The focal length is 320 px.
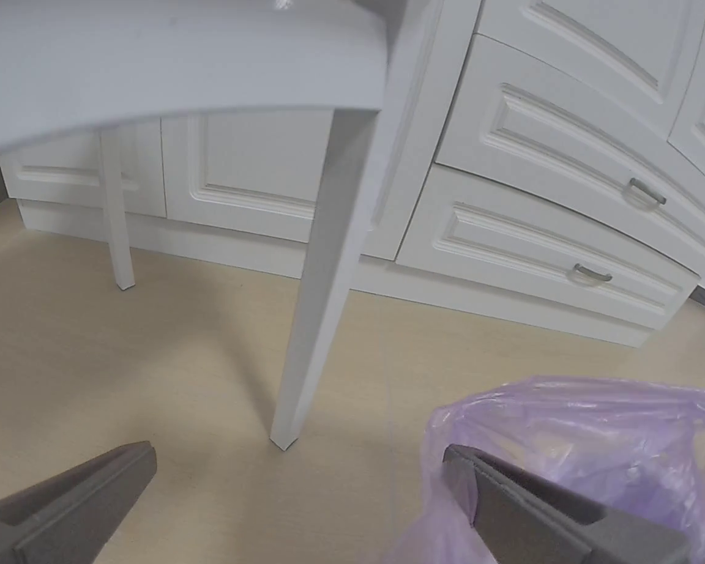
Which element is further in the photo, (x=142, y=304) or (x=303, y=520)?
(x=142, y=304)

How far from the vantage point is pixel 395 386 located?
454 mm

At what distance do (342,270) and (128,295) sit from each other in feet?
1.45

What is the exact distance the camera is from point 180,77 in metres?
0.05

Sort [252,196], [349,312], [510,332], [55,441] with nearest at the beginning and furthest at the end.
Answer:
[55,441], [252,196], [349,312], [510,332]

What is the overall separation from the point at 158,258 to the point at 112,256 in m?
0.11

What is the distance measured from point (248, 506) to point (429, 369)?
33.2cm

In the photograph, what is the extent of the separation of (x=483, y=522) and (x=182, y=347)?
43.1cm

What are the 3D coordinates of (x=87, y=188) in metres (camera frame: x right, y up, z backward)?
(-0.459, 0.175, -0.428)

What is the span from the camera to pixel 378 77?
0.12m

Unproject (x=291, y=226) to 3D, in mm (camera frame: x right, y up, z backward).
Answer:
(-97, 91, -503)

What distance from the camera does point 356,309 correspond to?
562mm

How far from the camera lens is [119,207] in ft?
1.22

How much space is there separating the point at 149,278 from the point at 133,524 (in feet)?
1.30

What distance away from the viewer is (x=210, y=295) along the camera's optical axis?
493 millimetres

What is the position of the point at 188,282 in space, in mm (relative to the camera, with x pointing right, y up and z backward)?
(-284, 1, -503)

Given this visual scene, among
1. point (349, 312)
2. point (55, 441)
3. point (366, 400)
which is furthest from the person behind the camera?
point (349, 312)

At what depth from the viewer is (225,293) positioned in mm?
507

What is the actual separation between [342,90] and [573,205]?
534mm

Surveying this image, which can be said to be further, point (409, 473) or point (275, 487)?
point (409, 473)

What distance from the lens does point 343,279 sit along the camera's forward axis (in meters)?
0.19

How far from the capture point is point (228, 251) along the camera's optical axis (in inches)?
21.25

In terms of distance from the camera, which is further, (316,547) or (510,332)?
(510,332)
